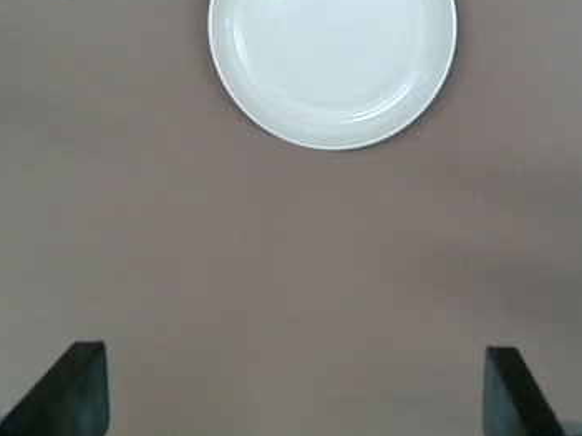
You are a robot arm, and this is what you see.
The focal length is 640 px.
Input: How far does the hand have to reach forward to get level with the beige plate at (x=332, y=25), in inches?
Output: 15.0
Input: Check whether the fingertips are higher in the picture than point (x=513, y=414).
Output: yes
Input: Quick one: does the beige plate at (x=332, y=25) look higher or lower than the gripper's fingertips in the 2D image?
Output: higher
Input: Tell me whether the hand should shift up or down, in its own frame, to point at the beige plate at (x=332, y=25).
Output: up
